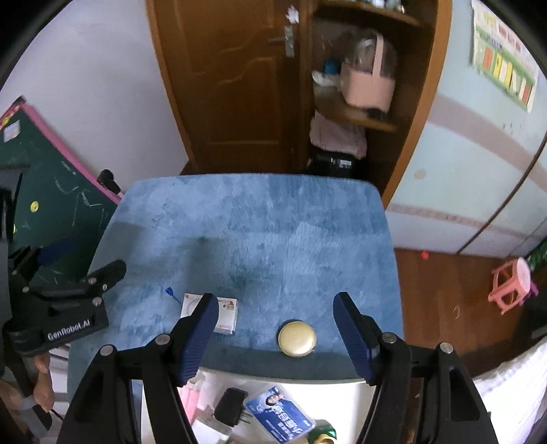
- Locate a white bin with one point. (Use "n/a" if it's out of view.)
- (342,393)
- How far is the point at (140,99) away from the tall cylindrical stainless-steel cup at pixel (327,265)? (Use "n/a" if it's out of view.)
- n/a
